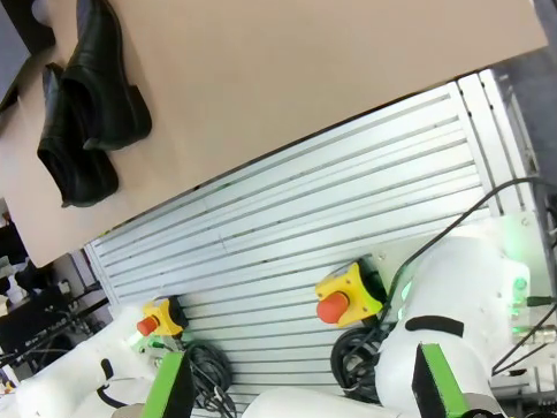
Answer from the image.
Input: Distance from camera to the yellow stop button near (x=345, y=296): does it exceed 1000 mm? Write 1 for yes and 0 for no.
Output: 0
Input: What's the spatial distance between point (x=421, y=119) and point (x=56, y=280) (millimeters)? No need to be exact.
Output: 3299 mm.
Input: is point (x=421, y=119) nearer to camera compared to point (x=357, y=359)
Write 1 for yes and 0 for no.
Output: 1
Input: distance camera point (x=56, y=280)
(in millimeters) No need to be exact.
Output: 3051 mm.
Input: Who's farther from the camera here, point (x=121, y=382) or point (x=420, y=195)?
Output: Point (x=121, y=382).
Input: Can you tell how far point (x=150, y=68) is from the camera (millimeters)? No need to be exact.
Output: 547 mm.
